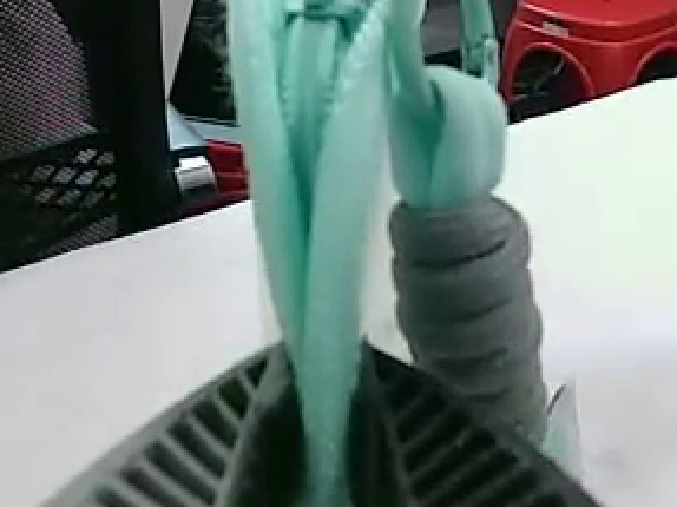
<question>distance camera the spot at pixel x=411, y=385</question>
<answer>0.126 m</answer>
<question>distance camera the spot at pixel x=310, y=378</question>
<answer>0.125 m</answer>
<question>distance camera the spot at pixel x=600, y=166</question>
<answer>0.532 m</answer>
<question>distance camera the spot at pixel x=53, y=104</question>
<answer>0.751 m</answer>
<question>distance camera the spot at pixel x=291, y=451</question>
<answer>0.123 m</answer>
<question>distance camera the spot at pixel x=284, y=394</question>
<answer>0.124 m</answer>
